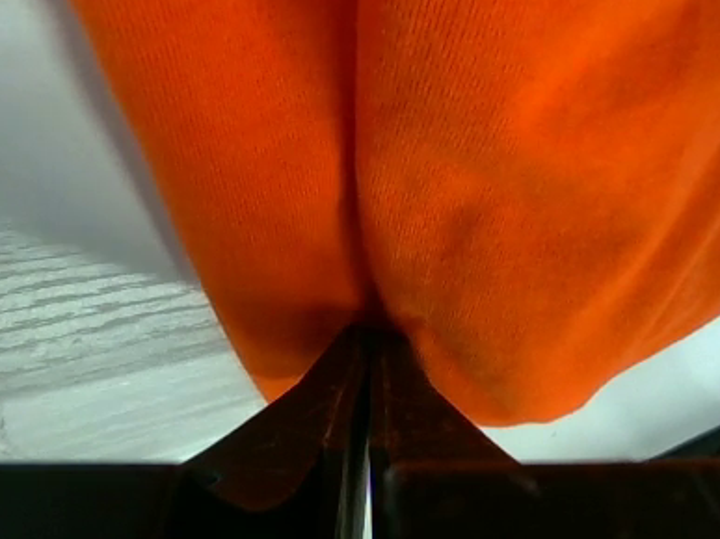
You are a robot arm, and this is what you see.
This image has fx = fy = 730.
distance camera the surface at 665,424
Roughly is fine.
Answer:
376 mm
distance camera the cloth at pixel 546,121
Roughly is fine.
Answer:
95 mm
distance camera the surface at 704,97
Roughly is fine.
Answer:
106 mm
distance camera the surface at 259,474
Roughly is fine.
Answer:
76 mm
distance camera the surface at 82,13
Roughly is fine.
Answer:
79 mm
